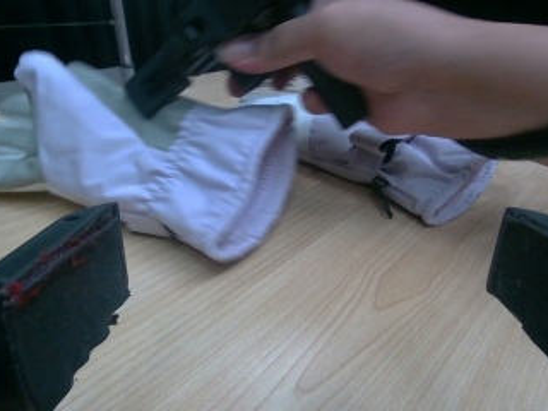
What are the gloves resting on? The gloves are resting on a light wooden surface.
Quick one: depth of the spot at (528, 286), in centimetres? About 8 cm.
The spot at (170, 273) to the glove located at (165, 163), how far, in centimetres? Best guess: 7 cm.
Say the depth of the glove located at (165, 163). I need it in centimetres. 22 cm from the camera.
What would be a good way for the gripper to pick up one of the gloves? Pinch the soft fabric of the cuff gently from both sides and lift it slowly, since it will flop and bend.
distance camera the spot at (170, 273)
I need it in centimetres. 20 cm or so.
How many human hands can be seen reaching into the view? One human hand can be seen.
